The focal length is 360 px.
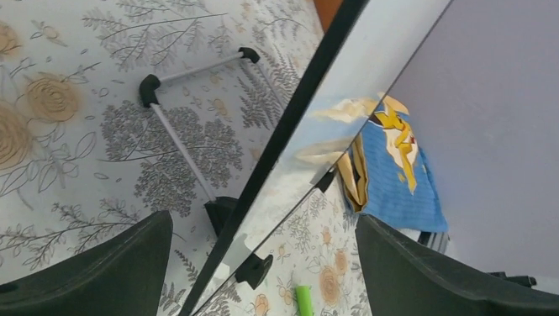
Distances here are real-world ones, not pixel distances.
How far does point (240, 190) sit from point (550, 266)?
0.800m

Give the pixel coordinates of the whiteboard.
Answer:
(350, 76)

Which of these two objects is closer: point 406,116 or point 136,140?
point 136,140

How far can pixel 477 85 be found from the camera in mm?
757

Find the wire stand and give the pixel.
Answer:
(180, 145)

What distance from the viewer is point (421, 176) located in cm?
78.6

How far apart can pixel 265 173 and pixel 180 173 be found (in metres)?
0.151

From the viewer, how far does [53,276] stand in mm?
77

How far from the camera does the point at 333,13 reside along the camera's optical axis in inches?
22.42

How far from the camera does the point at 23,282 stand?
0.074m

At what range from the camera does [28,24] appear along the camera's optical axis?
0.671ft

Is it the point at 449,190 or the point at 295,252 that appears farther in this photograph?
the point at 449,190

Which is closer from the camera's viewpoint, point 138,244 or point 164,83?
point 138,244

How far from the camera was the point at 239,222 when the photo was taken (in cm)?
14.5

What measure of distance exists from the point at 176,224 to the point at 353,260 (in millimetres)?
267

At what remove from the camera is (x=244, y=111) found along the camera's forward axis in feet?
1.146

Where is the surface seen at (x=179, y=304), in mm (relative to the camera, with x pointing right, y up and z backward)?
(-66, -96, -230)

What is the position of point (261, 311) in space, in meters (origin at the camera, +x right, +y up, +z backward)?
(-0.015, -0.125, -0.289)

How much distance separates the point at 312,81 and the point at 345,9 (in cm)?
2.1
